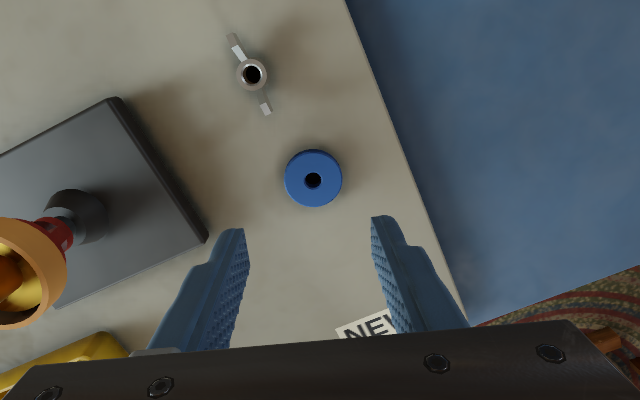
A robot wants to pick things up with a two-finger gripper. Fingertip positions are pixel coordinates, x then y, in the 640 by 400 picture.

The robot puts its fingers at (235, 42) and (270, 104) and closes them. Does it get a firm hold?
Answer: No

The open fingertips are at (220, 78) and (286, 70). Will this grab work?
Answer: Yes

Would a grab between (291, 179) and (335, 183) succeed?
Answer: No

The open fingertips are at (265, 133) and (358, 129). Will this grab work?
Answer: No

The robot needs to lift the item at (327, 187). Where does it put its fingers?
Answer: [[269, 177], [357, 174]]

